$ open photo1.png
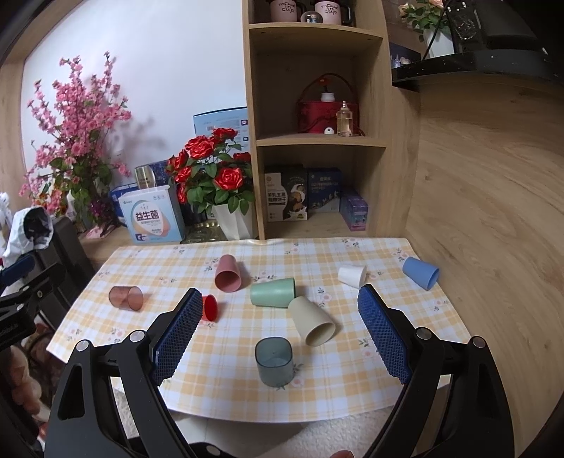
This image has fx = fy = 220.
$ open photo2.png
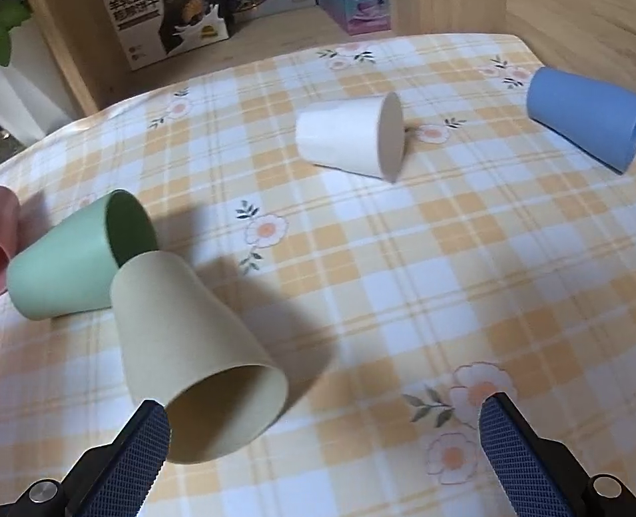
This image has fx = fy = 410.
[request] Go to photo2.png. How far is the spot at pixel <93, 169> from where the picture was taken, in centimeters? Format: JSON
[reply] {"value_cm": 38.2}
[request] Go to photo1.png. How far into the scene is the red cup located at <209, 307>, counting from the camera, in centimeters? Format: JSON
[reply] {"value_cm": 48.0}
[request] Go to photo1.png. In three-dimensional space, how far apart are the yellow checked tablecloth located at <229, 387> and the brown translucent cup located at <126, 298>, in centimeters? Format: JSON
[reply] {"value_cm": 35.7}
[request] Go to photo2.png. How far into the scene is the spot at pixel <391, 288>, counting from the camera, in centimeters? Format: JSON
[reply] {"value_cm": 24.7}
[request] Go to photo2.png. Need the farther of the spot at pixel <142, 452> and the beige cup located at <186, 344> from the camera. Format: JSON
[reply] {"value": "beige cup located at <186, 344>"}
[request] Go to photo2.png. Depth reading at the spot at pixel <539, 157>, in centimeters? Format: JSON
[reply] {"value_cm": 30.7}
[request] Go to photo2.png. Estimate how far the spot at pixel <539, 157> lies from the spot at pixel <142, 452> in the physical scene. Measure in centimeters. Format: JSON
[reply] {"value_cm": 34.7}
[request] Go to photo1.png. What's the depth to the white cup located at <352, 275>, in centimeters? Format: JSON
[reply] {"value_cm": 53.6}
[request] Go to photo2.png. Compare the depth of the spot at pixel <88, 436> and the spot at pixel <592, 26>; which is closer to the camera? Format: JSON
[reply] {"value": "spot at pixel <88, 436>"}
